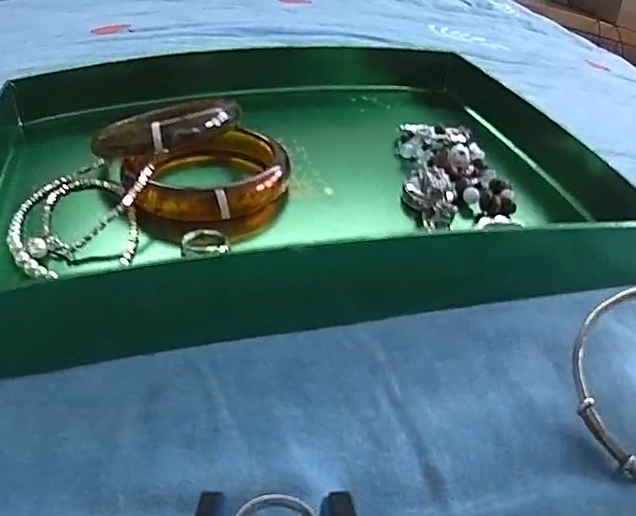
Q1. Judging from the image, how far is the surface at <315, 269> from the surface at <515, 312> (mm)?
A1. 82 mm

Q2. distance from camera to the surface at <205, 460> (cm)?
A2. 14.1 cm

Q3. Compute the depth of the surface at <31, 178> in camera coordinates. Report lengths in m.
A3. 0.254 m

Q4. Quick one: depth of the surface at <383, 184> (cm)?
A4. 26.5 cm

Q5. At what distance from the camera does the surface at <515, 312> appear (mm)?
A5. 198 mm

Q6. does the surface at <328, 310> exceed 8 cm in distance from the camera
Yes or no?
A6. yes

